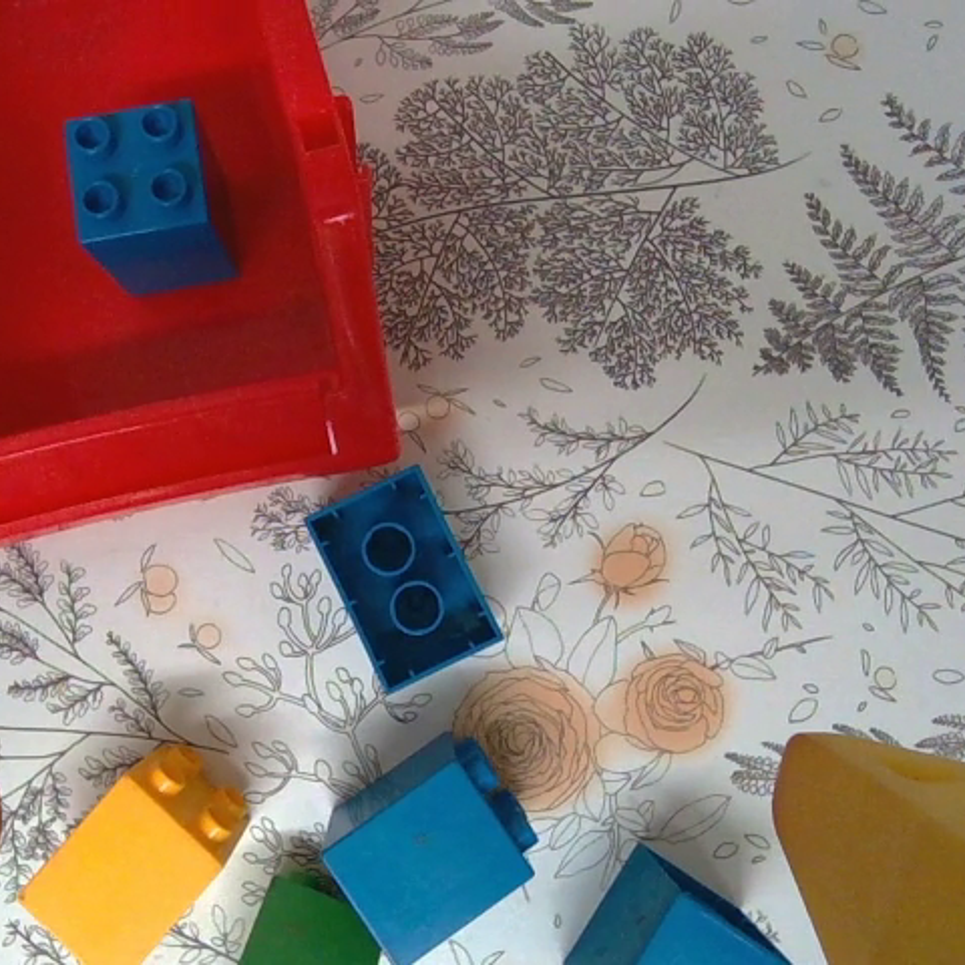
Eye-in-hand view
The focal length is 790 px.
If someone viewed this photo upside down, would the blue brick near (141, 165) look lower than the orange lego near (145, 853) to them? Answer: yes
Poking the green lego near (306, 925) so it drifts away from the blue brick near (141, 165): left or right side, as the camera sees it? Answer: left
If the green lego near (306, 925) slides left in the image, does the sideways gap between it and the blue brick near (141, 165) get smaller? Answer: yes
If the gripper visits the orange lego near (145, 853) and then comes home, is the homeward part of the trip rightward as seen from the wrist camera? Answer: yes
Measuring in pixels up from the bottom edge of the photo, is the orange lego near (145, 853) at a lesser height than the blue brick near (141, 165)? Answer: yes
